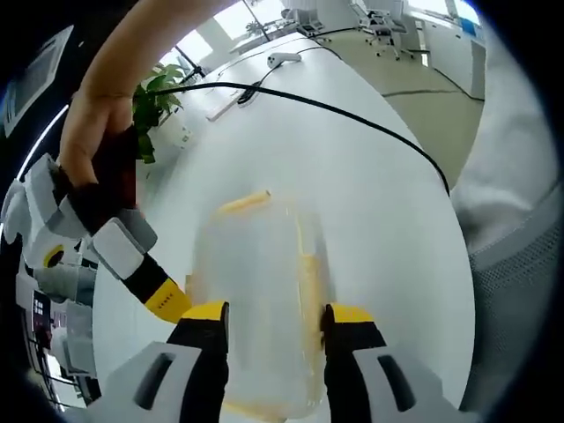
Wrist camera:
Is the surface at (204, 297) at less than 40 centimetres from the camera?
Yes

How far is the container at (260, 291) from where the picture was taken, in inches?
Approximately 7.8 inches

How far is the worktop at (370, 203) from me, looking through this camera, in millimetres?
Approximately 185 millimetres

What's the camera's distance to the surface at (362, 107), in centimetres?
Approximately 25.2 centimetres

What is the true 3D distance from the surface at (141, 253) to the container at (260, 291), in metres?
Approximately 0.140 metres

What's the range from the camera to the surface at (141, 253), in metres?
Approximately 0.086 metres

